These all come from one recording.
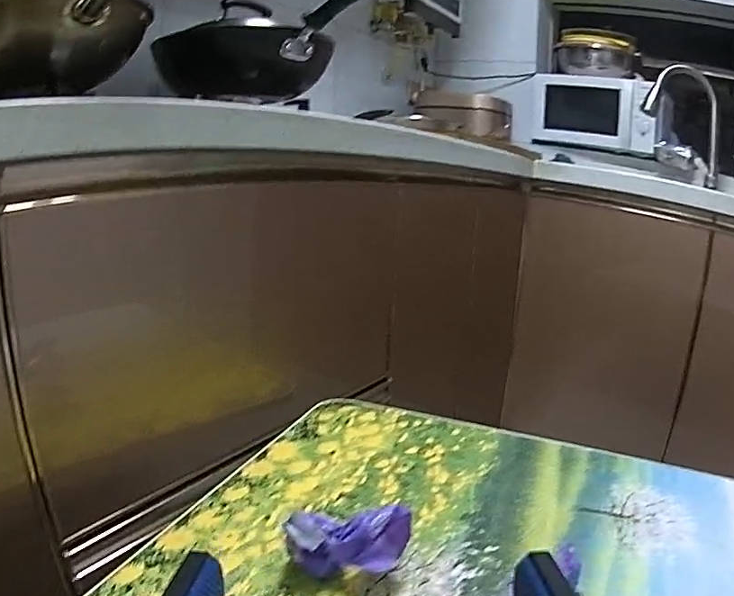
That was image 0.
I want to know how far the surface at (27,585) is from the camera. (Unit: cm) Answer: Approximately 37.7 centimetres.
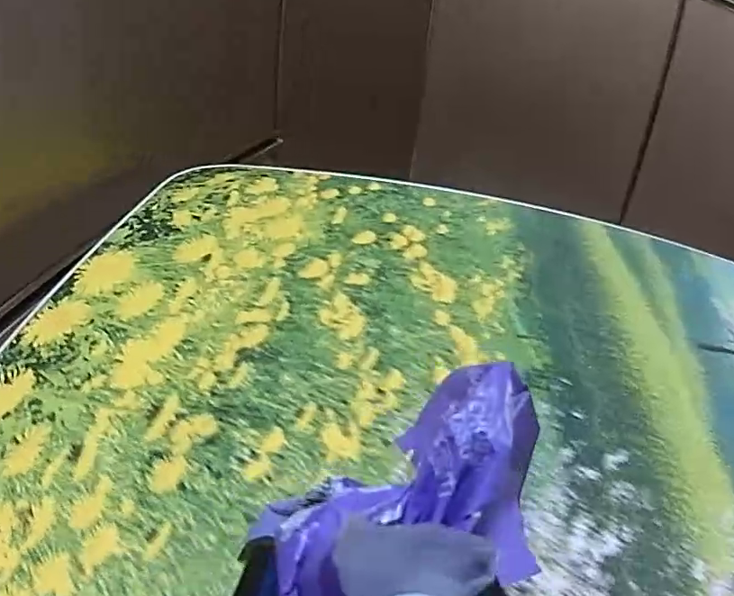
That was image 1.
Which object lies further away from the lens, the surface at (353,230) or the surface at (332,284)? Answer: The surface at (353,230).
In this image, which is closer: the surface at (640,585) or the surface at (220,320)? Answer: The surface at (640,585).
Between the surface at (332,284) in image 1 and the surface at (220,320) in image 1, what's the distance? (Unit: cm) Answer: Approximately 5.7 centimetres.
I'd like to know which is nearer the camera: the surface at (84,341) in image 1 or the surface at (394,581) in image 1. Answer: The surface at (394,581) in image 1.
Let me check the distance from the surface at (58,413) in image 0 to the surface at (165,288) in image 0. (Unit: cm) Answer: Approximately 15.0 centimetres.
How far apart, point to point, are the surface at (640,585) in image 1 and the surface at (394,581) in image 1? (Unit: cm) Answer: Approximately 10.5 centimetres.
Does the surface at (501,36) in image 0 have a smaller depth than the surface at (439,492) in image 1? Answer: No.
